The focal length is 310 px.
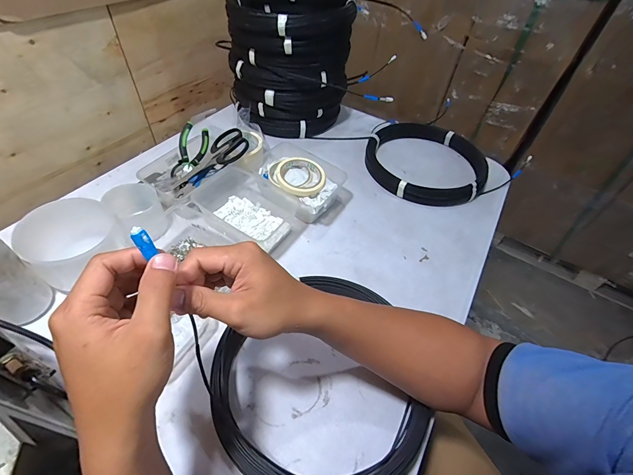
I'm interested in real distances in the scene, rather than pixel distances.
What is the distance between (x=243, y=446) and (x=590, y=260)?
1.552m

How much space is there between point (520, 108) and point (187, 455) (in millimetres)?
1365

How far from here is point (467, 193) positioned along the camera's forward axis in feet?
2.153

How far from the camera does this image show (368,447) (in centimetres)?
38.3

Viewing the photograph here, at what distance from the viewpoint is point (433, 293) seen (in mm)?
534

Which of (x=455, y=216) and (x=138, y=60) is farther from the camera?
(x=138, y=60)

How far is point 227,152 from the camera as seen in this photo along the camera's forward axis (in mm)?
607

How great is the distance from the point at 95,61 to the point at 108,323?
27.75 inches

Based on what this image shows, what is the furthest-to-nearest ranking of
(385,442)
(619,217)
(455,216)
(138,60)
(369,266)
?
(619,217)
(138,60)
(455,216)
(369,266)
(385,442)

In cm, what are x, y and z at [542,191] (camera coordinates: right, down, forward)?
(89.1, -18.2, 123.6)

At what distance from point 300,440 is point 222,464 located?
0.094 meters

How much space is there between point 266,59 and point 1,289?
0.591m

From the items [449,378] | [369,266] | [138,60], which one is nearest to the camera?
[449,378]

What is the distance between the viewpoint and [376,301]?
471 millimetres

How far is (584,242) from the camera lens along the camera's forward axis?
1.261m

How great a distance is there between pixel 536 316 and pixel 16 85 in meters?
1.724

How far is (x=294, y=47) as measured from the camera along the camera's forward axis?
2.070 feet

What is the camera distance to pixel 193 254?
0.266 metres

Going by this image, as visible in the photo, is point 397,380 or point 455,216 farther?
point 455,216

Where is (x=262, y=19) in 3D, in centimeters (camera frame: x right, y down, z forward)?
(-10.4, -42.2, 60.7)

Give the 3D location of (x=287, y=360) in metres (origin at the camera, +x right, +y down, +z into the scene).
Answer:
(-0.042, 0.176, 0.449)

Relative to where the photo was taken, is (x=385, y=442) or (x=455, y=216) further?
(x=455, y=216)

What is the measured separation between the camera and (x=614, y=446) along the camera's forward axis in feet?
0.755
